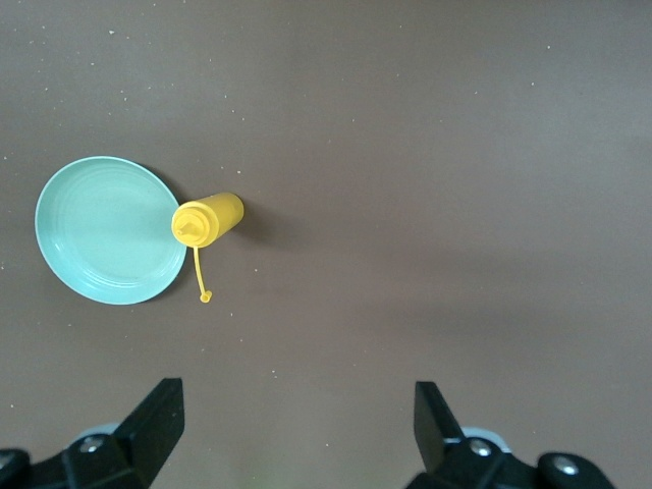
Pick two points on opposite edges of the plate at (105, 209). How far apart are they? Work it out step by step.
Actual span ≈ 19.7 cm
Opposite edges: (95, 157), (122, 303)
Span in the image = √((122 - 95)² + (303 - 157)²) = 148 px
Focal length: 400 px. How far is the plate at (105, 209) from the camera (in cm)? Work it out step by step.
Distance = focal length · actual span / span in the image = 400 · 19.7 / 148 = 53.2 cm
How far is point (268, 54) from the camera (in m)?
0.489
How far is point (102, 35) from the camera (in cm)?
48.3
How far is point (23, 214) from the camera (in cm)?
53.2
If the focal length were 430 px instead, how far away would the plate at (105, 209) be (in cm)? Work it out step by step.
Distance = focal length · actual span / span in the image = 430 · 19.7 / 148 = 57.2 cm
